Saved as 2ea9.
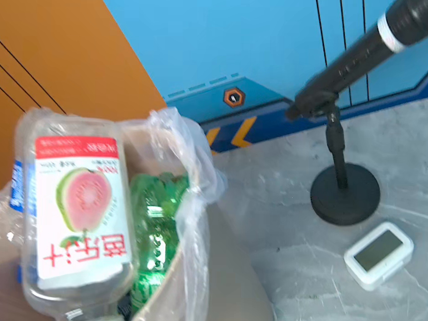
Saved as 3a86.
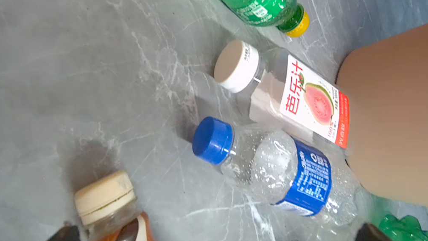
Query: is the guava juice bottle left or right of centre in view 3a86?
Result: Right
